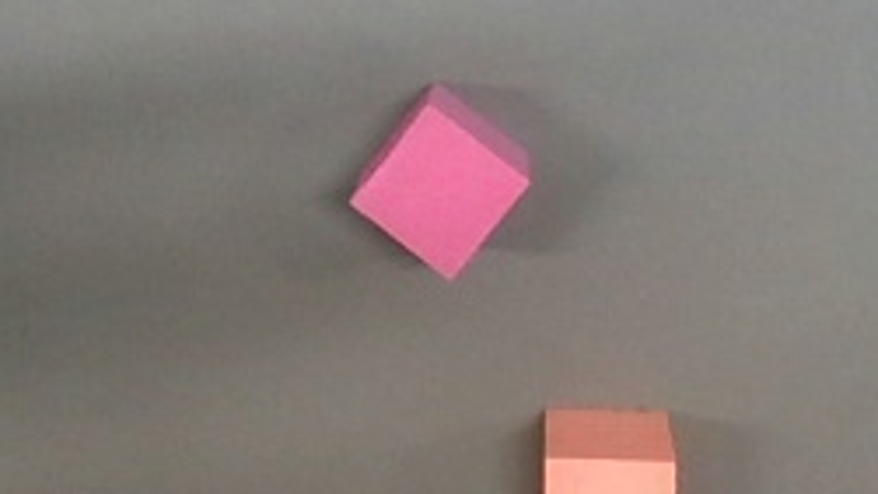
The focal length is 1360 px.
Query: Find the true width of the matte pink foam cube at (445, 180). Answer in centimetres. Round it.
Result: 6 centimetres
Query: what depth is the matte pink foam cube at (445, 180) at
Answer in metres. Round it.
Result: 0.61 metres
